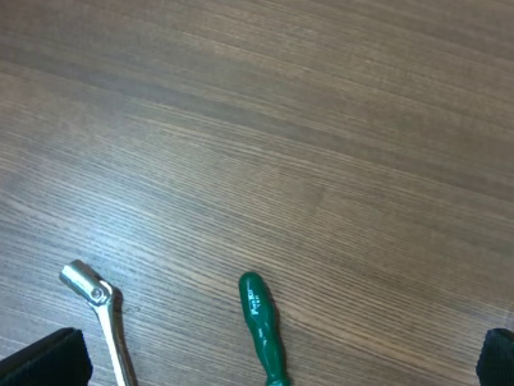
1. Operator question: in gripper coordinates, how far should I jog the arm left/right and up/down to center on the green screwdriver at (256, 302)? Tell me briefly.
Move 1.9 cm to the left and 9.6 cm down.
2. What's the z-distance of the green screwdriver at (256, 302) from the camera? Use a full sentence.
The camera sees the green screwdriver at (256, 302) at a depth of 25.6 cm.
